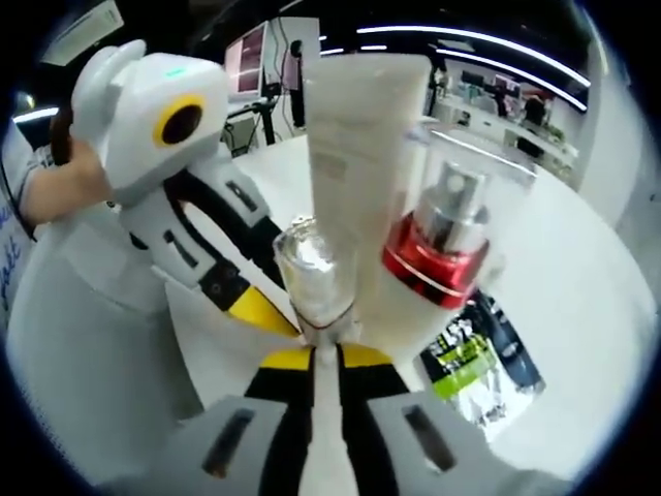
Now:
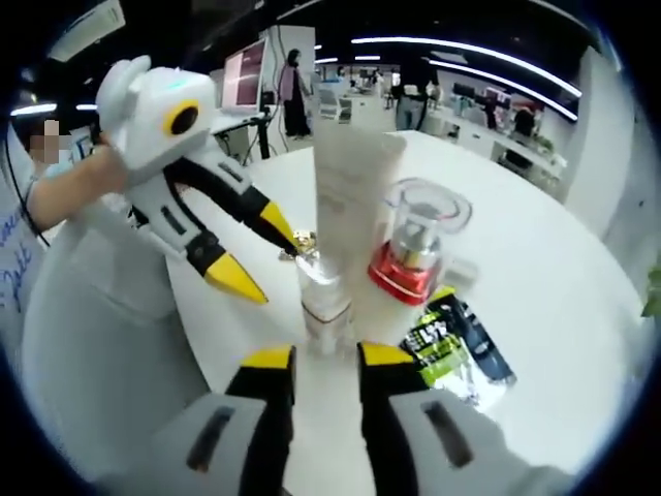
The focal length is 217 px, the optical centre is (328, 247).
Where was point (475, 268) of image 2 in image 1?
[502, 255]
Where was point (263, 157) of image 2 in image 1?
[268, 143]
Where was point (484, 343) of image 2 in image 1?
[513, 344]
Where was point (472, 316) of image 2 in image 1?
[499, 313]
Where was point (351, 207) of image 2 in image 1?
[356, 165]
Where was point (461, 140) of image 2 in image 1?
[472, 127]
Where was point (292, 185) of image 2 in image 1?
[297, 169]
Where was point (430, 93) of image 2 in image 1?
[438, 80]
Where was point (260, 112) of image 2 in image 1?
[262, 96]
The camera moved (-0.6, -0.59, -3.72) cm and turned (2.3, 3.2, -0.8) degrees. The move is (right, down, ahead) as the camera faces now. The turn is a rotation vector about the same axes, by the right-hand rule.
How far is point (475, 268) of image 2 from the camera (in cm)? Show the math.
In image 1: (502, 255)
Lens distortion: too large to triangulate
Estimated depth ≈ 23.6 cm
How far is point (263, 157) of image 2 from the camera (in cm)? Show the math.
In image 1: (268, 143)
Lens distortion: too large to triangulate
Estimated depth ≈ 75.8 cm
